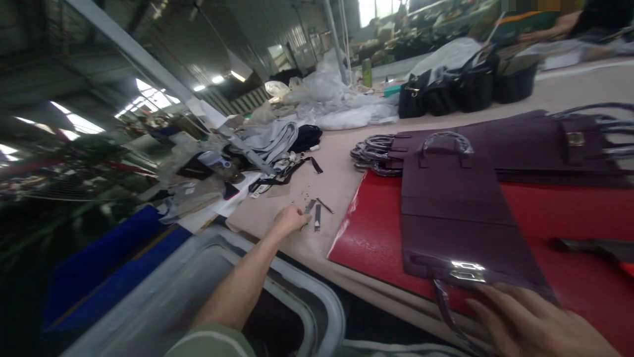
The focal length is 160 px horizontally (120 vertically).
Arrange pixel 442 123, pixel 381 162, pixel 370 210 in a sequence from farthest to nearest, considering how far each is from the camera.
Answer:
pixel 442 123
pixel 381 162
pixel 370 210

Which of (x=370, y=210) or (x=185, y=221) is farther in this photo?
(x=185, y=221)

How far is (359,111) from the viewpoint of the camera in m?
0.820

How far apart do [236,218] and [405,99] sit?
973 millimetres

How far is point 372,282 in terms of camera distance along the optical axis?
31.8 centimetres

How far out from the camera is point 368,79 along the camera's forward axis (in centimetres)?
130.0

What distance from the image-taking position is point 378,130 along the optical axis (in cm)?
73.7

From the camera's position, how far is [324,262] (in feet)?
1.234

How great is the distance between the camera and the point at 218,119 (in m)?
0.508

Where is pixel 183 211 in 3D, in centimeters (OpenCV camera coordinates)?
(-51.6, 17.9, 64.0)

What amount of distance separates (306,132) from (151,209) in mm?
1162

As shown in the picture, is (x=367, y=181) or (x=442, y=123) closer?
(x=367, y=181)

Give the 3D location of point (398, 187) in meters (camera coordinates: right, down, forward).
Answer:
(0.250, 0.031, 0.442)

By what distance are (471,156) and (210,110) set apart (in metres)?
0.737

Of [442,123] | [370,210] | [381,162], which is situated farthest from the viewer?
[442,123]

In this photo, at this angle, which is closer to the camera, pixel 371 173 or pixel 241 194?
pixel 371 173

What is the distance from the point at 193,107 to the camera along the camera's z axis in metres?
0.439

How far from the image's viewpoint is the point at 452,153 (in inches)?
15.87

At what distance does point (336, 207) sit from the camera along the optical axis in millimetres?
483

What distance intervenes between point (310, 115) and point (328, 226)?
3.188 feet

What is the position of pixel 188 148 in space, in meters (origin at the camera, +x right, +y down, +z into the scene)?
(-0.774, -0.256, 1.000)

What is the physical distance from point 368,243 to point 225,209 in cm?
54.6

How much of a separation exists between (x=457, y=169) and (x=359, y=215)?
281mm
